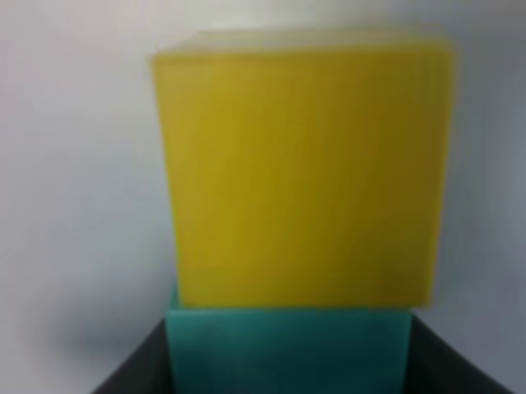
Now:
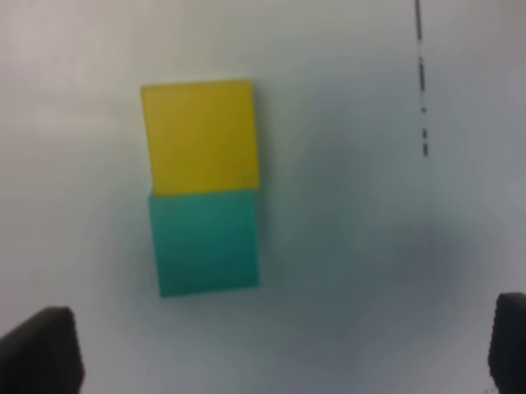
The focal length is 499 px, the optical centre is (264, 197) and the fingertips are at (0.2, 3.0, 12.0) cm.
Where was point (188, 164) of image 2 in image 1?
[257, 239]
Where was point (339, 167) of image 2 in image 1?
out of view
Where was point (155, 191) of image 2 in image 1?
[180, 292]
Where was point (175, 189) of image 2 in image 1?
[224, 289]
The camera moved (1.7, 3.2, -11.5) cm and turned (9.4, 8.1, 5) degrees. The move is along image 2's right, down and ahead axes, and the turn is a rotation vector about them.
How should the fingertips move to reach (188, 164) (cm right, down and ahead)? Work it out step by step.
Same point in image 1: (257, 239)
Lens distortion: small
Without the rotation = (257, 239) rotated by (-9.4, -8.1, -5) degrees = (192, 328)
Shift in y = 328 − 164 = 164 px
Pixels from centre = 328 − 197 = 131 px
Depth = (focal length × move down − pixels from centre × move ahead) ÷ shift = (499 × 3.2 − 131 × (-11.5)) ÷ 164 = (1596.8 − (-1506.5)) ÷ 164 = 3103.3 ÷ 164 = 18.9 cm
Right of the camera = (x − centre x) × depth ÷ focal length = (188 − 264) × 18.9 ÷ 499 = -2.9 cm
Down from the camera = (y − centre y) × depth ÷ focal length = (164 − 197) × 18.9 ÷ 499 = -1.2 cm
From the fingertips = (right, down, depth) − fingertips = (-2.9, -1.2, 18.9) − (0.2, 3.0, 12.0) = (-3.1, -4.2, 6.9) cm
Is that point where the fingertips would close? no
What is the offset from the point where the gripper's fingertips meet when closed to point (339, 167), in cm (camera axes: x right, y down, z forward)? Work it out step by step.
Same point in image 1: out of view, so can't triangulate
Depth by eye ≈ 23.6 cm
Right of the camera = (x − centre x) × depth ÷ focal length = (339 − 264) × 23.6 ÷ 499 = 3.5 cm
Down from the camera = (y − centre y) × depth ÷ focal length = (167 − 197) × 23.6 ÷ 499 = -1.4 cm
From the fingertips = (right, down, depth) − fingertips = (3.5, -1.4, 23.6) − (0.2, 3.0, 12.0) = (3.3, -4.4, 11.6) cm
Is that point where the fingertips would close? no
